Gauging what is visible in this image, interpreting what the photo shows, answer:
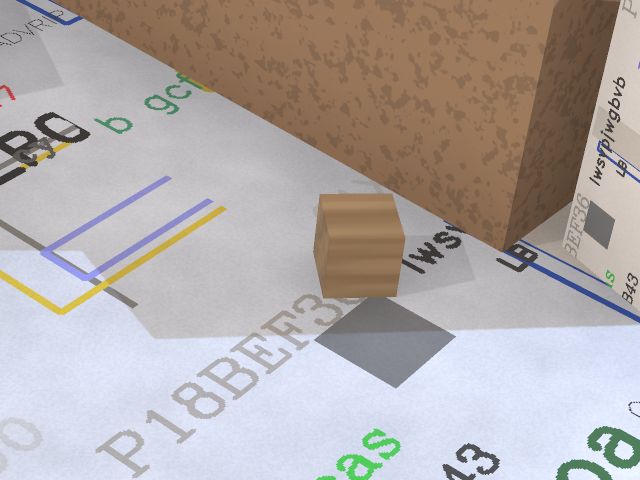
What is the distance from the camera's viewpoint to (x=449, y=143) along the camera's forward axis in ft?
1.366

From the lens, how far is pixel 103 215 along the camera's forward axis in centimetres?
41.8

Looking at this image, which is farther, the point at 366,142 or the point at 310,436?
the point at 366,142

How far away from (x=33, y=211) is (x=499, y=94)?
13.2cm

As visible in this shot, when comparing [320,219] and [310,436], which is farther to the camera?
[320,219]

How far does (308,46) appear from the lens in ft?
1.435

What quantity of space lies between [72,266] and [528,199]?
5.00 inches

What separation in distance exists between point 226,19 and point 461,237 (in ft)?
0.330

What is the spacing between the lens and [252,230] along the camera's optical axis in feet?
1.373

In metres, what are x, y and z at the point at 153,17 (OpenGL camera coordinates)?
(-0.053, 0.071, -0.479)

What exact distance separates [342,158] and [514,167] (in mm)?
63

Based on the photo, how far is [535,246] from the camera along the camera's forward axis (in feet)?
1.393

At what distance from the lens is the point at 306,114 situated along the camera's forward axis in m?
0.450

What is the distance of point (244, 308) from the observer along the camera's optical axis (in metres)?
0.392

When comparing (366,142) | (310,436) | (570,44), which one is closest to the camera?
(310,436)

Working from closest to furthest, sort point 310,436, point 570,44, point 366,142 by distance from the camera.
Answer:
point 310,436
point 570,44
point 366,142

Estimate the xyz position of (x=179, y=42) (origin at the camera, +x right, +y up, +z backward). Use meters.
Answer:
(-0.045, 0.063, -0.475)

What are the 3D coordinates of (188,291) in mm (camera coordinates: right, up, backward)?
(-35, -14, -395)

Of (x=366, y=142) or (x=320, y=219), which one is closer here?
(x=320, y=219)

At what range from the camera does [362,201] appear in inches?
15.75

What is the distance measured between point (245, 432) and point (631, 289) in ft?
0.386

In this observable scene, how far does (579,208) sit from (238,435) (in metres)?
0.121

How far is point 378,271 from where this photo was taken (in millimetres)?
395
